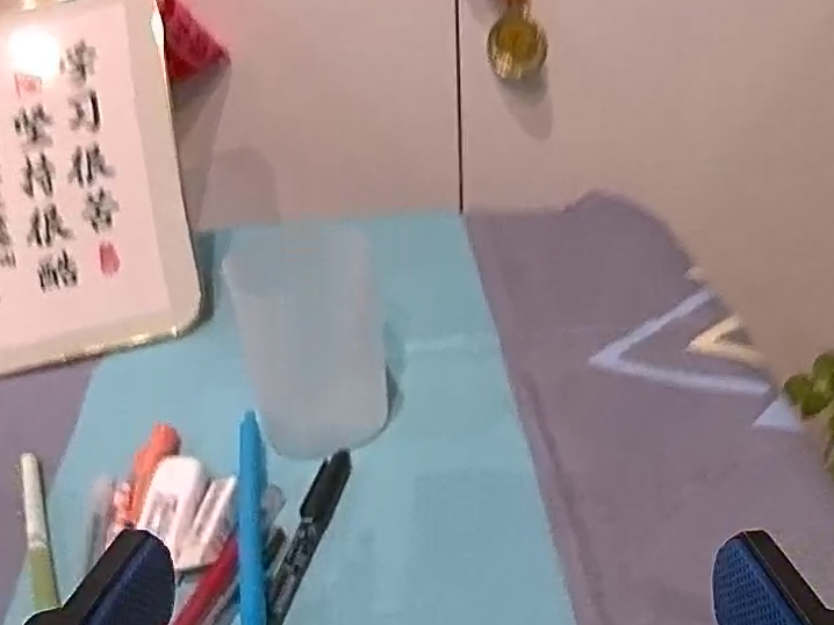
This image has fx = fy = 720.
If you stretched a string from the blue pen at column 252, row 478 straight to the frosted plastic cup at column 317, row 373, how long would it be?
~5.8 centimetres
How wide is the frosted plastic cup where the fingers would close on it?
~6.6 centimetres
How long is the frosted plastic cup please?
~11.3 centimetres
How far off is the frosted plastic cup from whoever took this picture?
~32.8 centimetres
